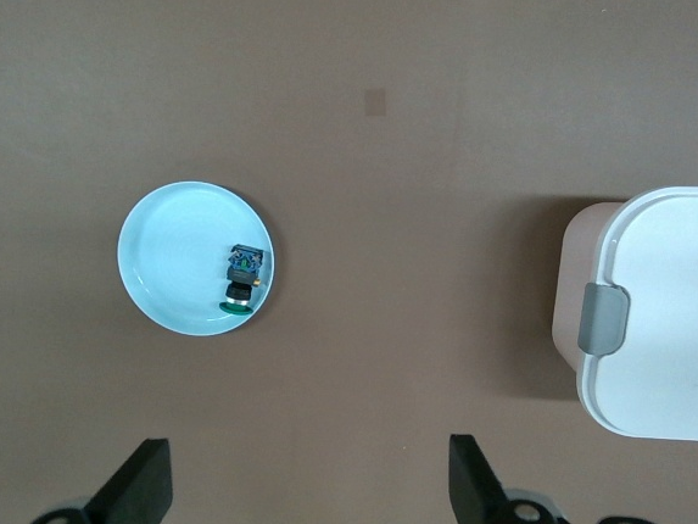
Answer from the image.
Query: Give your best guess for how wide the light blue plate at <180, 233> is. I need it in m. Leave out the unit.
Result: 0.183
